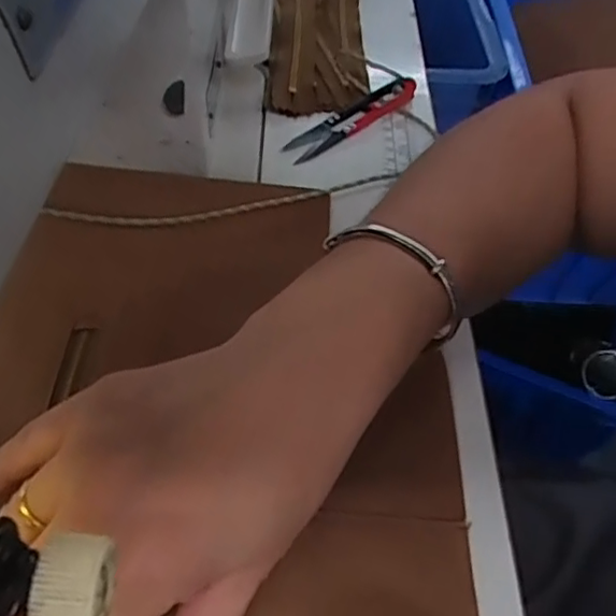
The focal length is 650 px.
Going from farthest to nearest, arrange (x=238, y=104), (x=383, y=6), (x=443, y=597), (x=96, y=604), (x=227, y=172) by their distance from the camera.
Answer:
(x=383, y=6)
(x=238, y=104)
(x=227, y=172)
(x=443, y=597)
(x=96, y=604)

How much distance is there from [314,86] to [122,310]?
0.208m

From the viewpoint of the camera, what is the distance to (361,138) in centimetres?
39.7

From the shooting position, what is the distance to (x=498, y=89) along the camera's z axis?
0.584 meters

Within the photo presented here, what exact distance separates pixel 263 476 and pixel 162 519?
0.105 feet

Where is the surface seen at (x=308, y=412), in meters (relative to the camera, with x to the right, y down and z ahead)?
(0.000, 0.033, 0.209)

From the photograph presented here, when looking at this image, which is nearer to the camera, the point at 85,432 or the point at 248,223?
the point at 85,432

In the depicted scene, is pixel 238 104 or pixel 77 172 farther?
pixel 238 104

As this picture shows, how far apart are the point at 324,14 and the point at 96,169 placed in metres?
0.238

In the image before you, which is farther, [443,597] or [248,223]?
[248,223]

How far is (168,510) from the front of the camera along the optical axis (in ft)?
0.606

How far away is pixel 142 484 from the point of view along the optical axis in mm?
186

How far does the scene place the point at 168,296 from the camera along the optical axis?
322mm

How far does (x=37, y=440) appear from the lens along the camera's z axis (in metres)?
0.222

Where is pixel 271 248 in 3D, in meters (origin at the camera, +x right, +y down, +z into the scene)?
(-0.020, -0.031, 0.341)

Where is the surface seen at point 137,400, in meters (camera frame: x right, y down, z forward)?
(-0.056, 0.030, 0.209)

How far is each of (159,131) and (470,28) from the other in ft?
1.061

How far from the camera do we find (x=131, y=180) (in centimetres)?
33.2

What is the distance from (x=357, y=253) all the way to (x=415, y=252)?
2.2cm

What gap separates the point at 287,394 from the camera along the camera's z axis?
0.211 metres

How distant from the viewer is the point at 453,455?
0.279 meters

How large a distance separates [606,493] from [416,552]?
27.7 centimetres

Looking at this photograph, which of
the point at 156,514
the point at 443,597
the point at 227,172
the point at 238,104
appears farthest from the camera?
the point at 238,104
